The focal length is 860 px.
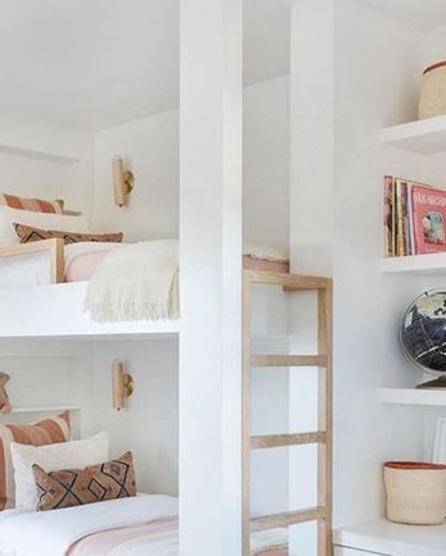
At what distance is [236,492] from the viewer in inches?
104

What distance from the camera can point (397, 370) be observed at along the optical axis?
3.29m

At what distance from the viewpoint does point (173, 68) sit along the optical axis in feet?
12.8

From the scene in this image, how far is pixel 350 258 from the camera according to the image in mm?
3110

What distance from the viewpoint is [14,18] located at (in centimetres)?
330

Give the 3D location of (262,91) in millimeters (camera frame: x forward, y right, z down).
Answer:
(4105, 182, -873)

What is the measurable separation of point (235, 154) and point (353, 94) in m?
0.68

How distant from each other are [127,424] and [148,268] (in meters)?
1.99

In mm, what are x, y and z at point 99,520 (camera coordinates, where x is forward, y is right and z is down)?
(3479, -506, 994)

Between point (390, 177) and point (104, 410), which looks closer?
point (390, 177)

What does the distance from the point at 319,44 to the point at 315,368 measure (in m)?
1.16

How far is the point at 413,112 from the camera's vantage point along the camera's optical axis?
11.3 feet

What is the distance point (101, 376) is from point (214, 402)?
2.35 metres

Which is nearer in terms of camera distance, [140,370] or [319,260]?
[319,260]

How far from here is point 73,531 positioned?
337cm

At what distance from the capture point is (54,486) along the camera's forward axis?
3.76 metres

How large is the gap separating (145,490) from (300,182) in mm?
2128

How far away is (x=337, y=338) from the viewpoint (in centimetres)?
304

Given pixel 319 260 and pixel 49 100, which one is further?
pixel 49 100

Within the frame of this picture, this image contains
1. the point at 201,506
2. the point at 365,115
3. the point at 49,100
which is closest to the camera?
the point at 201,506

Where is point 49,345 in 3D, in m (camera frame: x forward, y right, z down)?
(4.77, -0.97, 0.37)

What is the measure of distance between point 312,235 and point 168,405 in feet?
5.47

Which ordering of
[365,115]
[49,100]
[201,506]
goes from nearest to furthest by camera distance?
1. [201,506]
2. [365,115]
3. [49,100]
